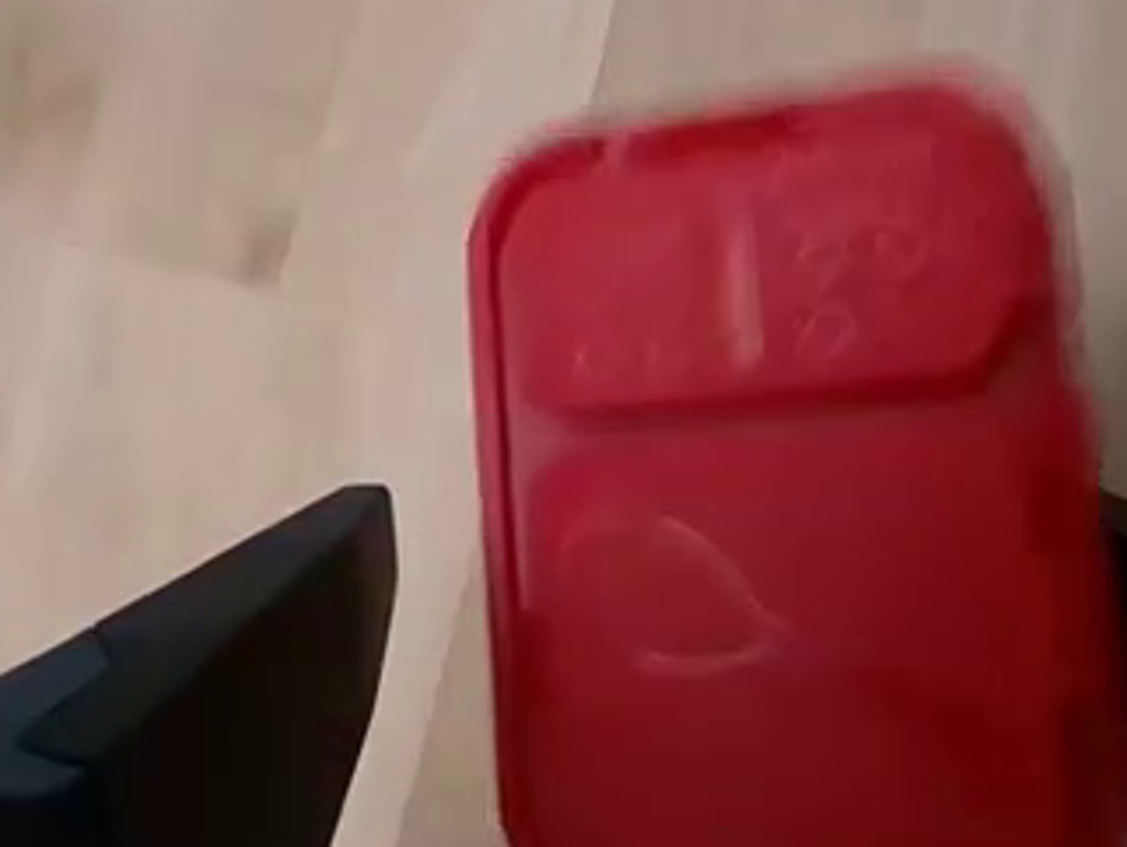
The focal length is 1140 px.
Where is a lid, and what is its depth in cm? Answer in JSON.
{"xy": [1013, 414], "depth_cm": 8.3}
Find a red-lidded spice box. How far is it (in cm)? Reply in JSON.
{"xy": [789, 519], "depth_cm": 8.6}
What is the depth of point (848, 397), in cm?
8.6
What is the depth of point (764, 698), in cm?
8.5
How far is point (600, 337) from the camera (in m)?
0.09
